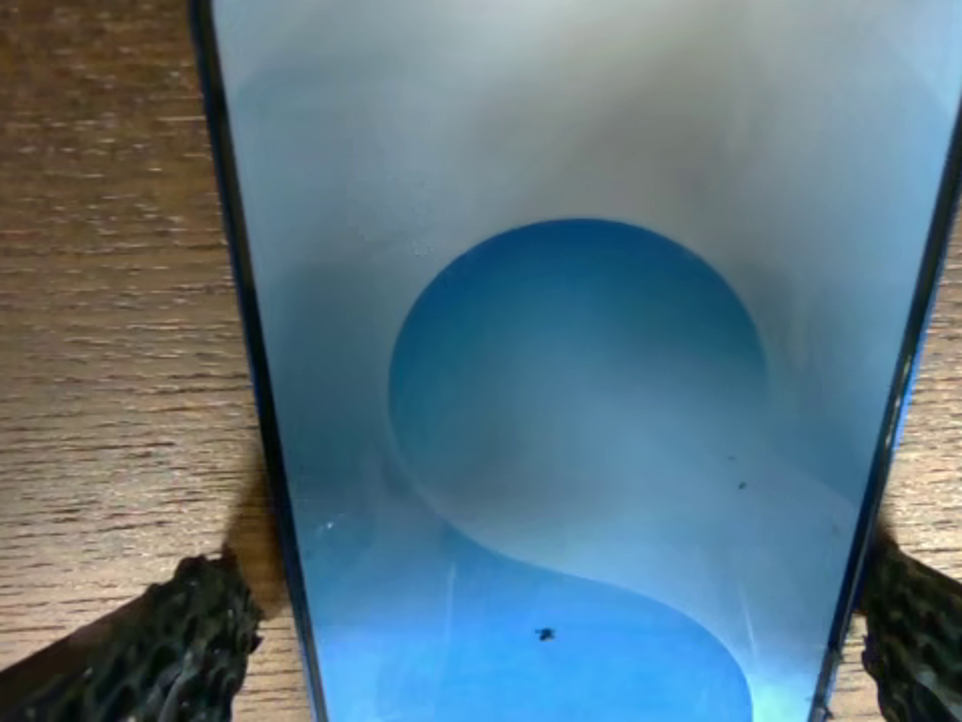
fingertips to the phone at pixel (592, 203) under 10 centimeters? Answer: yes
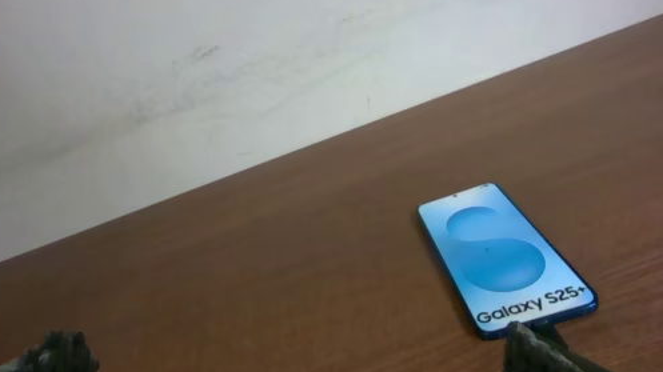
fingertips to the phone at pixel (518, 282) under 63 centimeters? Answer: yes
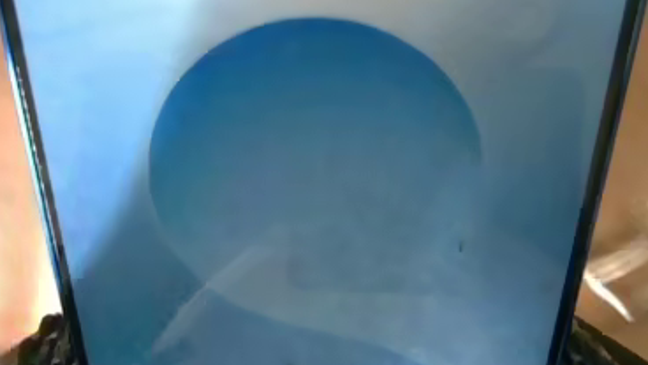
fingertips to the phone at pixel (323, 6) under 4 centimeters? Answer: no
